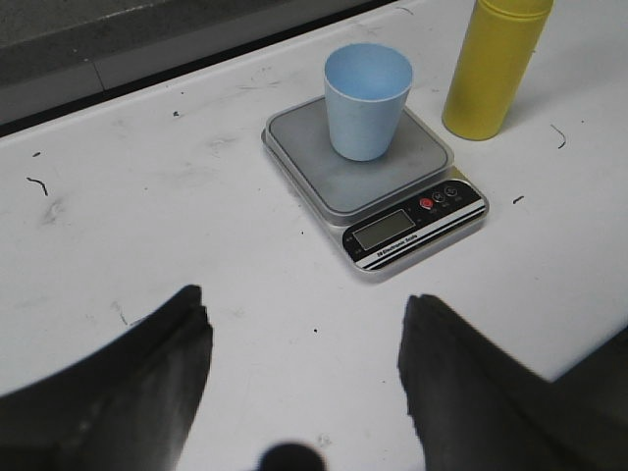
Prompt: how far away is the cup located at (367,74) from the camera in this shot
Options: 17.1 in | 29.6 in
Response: 17.1 in

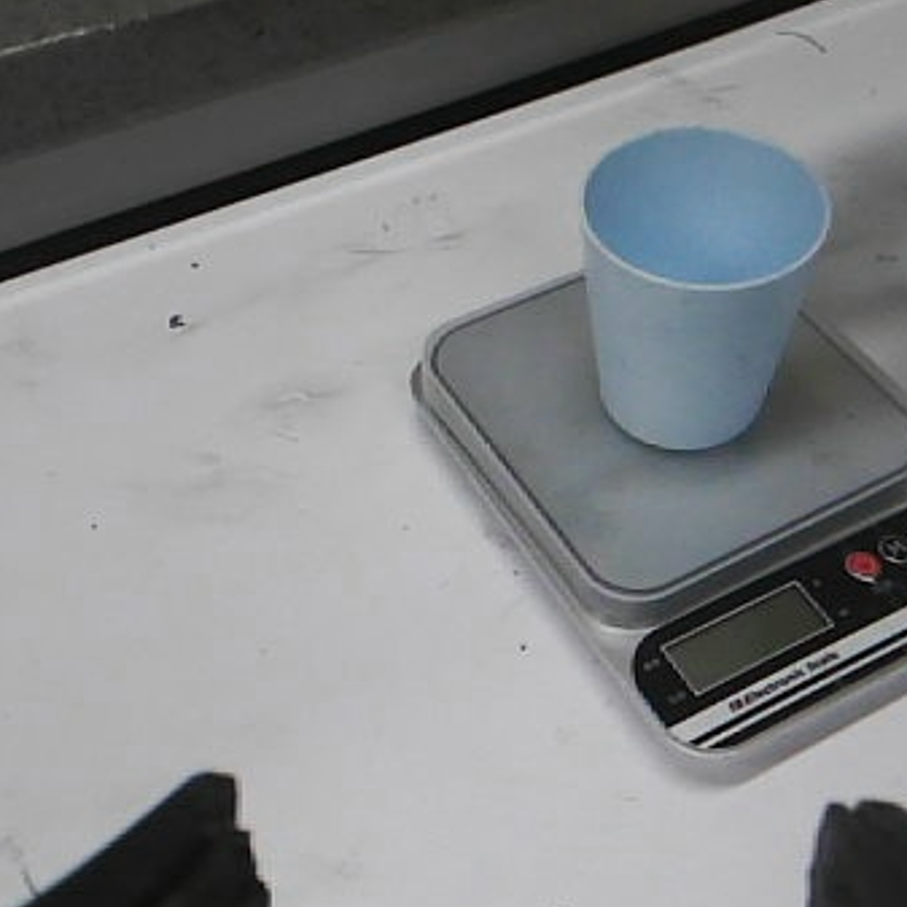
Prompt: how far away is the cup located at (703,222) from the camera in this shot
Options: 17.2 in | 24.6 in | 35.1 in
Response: 17.2 in

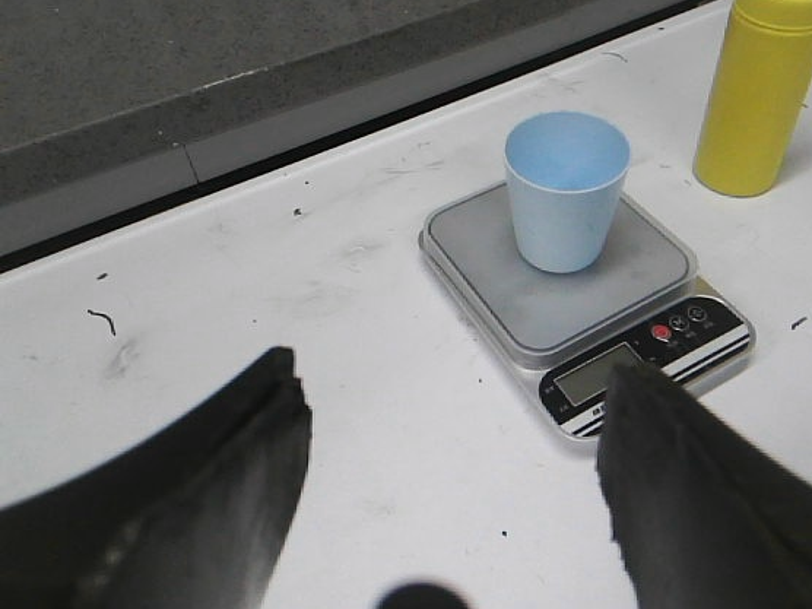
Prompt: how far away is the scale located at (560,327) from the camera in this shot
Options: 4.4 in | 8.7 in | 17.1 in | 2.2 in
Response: 17.1 in

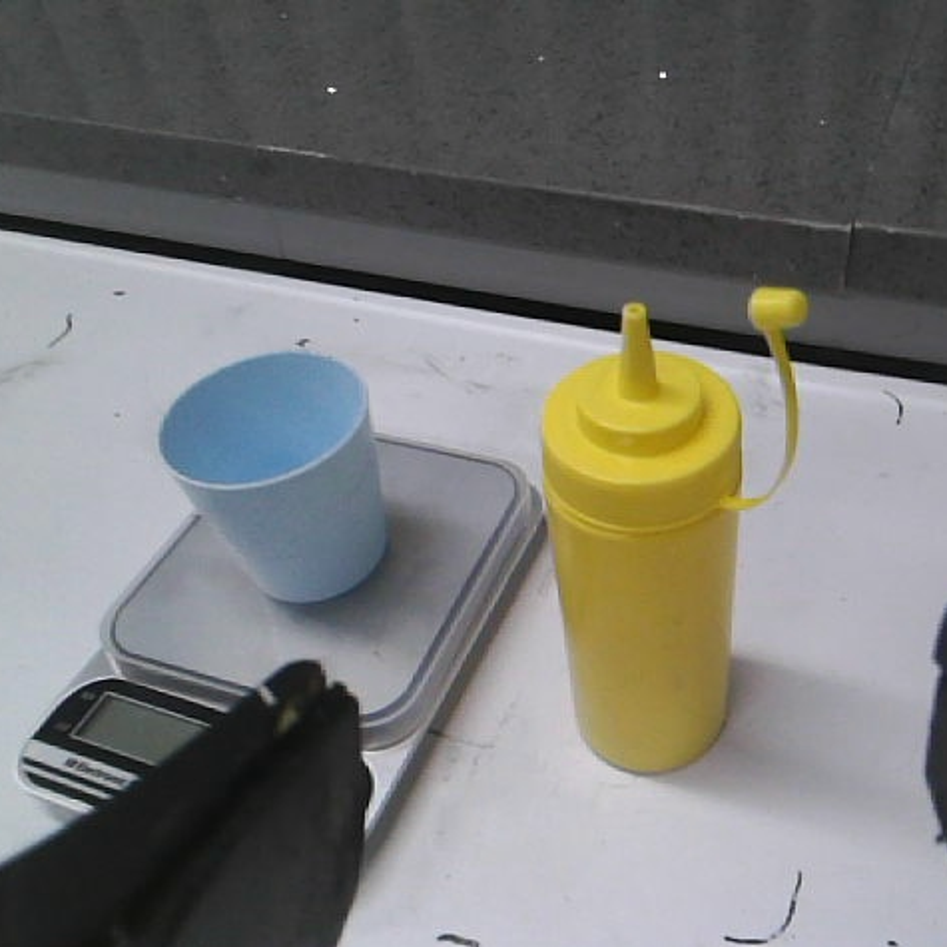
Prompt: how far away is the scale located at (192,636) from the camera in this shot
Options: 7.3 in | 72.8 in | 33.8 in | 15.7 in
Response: 15.7 in

